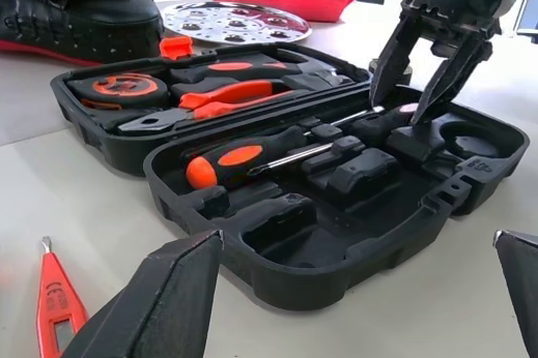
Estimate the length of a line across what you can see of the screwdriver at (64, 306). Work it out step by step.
Actual span ≈ 1.9 cm
Opposite edges: (38, 305), (84, 308)
Span in pixels = √((84 - 38)² + (308 - 305)²) = 46 px
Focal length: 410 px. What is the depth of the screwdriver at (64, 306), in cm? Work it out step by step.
Depth = focal length × actual span / span in pixels = 410 × 1.9 / 46 = 16.9 cm
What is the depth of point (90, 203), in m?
0.24
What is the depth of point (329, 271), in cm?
17.2
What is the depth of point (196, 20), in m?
0.54
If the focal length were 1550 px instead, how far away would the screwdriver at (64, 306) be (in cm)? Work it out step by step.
Depth = focal length × actual span / span in pixels = 1550 × 1.9 / 46 = 64.0 cm
